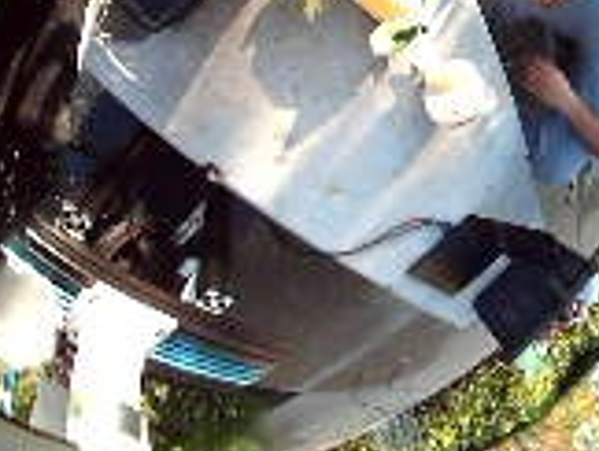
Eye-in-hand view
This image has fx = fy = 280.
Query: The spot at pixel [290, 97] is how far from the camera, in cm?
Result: Approximately 41.8cm
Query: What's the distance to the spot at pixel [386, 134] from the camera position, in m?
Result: Approximately 0.491m
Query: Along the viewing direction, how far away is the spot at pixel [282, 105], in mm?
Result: Approximately 425mm
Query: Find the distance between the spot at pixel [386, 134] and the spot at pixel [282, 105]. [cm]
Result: Approximately 20.7cm
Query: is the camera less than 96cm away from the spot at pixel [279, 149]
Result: Yes
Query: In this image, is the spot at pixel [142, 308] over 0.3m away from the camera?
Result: Yes
